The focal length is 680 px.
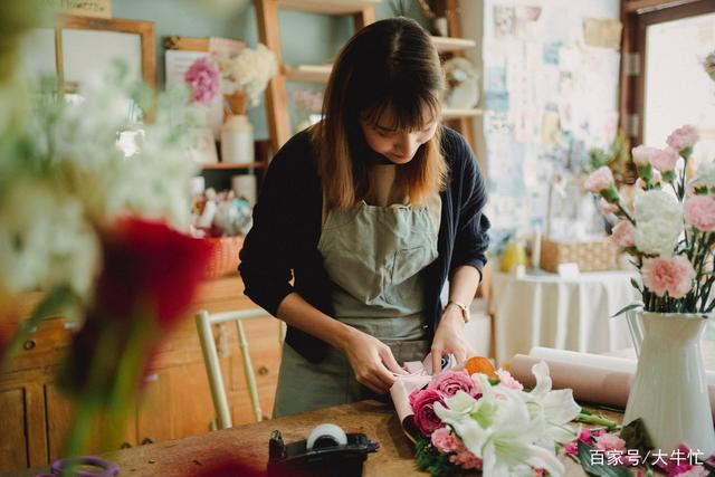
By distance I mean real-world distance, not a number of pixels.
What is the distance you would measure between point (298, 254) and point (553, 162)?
2.97 m

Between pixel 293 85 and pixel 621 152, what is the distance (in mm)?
2008

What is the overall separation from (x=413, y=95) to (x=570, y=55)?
10.7 ft

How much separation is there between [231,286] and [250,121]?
1002mm

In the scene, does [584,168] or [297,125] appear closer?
[297,125]

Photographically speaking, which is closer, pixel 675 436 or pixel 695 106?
pixel 675 436

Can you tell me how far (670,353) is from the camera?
1.08 m

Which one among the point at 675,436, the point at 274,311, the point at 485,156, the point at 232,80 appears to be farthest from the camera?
the point at 485,156

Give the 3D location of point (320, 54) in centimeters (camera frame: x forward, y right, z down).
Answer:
(362, -20, -98)

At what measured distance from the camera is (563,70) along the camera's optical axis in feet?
13.7

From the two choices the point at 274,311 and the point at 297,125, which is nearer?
the point at 274,311

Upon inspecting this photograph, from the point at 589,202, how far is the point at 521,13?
3.92ft

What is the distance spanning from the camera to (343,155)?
147cm

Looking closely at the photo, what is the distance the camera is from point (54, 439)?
2.40 meters

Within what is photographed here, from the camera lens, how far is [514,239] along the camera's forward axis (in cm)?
402

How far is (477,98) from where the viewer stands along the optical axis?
12.8 feet

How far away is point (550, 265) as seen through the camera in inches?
146

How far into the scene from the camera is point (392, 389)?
129 centimetres

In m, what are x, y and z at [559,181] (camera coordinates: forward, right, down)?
(4.11, 1.22, -0.34)

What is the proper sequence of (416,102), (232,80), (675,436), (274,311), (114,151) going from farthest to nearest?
(232,80) → (274,311) → (416,102) → (675,436) → (114,151)

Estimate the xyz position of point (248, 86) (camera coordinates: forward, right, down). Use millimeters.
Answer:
(3113, -499, -696)

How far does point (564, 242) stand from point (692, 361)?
2.61m

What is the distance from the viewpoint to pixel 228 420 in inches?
62.9
